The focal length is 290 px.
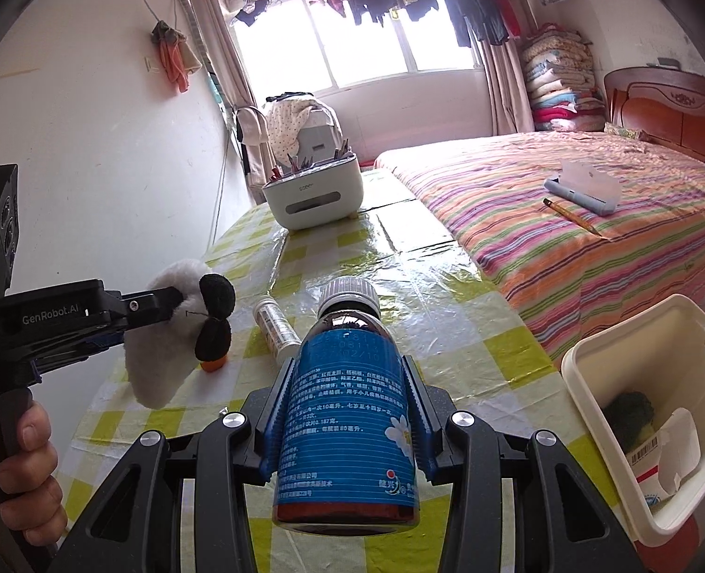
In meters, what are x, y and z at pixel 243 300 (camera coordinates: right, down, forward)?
(-0.157, 0.020, 0.395)

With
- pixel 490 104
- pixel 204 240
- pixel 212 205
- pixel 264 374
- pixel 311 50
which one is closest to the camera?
pixel 264 374

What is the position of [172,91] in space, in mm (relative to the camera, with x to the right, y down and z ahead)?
(-795, -883, 870)

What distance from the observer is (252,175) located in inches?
62.58

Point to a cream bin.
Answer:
(644, 401)

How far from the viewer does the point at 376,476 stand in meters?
0.063

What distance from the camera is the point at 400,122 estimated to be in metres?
2.345

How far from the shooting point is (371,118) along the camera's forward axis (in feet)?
7.634

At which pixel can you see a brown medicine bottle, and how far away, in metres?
(350,410), 0.078 metres

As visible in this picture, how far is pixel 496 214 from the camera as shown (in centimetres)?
41.1

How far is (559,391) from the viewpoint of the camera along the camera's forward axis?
15.0 centimetres

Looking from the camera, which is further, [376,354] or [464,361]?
[464,361]

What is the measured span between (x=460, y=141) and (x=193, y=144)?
1247mm

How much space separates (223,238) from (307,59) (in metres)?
2.325

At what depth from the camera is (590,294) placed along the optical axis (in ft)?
0.908

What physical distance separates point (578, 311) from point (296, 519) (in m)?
0.362

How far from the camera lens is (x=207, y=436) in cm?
6.4

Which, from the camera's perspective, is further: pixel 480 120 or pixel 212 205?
pixel 480 120

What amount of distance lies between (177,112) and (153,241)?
66.6 centimetres
